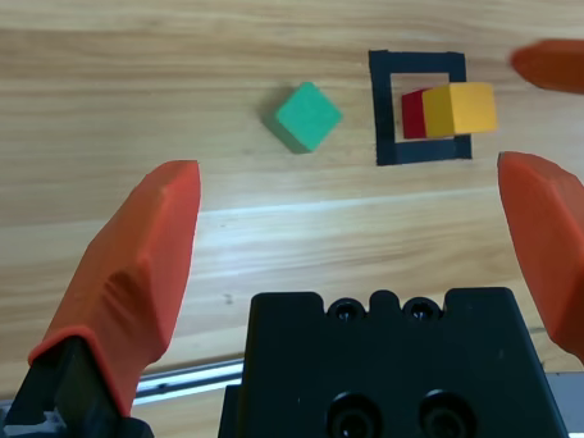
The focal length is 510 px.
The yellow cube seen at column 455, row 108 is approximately 3.8 cm in width.
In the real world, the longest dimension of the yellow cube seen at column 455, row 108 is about 5.4 cm.
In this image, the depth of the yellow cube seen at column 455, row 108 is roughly 38.1 cm.
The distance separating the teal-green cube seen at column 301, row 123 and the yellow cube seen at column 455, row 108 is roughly 11.7 cm.
